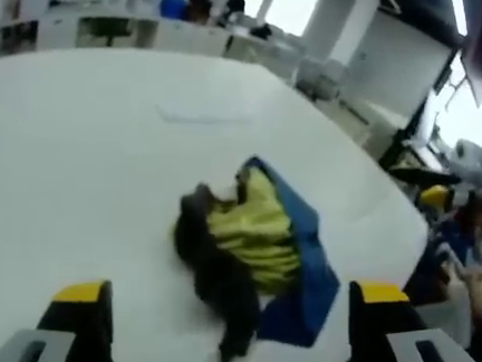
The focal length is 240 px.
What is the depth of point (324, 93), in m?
3.033
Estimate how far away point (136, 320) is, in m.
0.215
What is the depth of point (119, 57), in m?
0.723
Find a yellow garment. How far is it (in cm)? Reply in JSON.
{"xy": [252, 229], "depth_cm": 27.9}
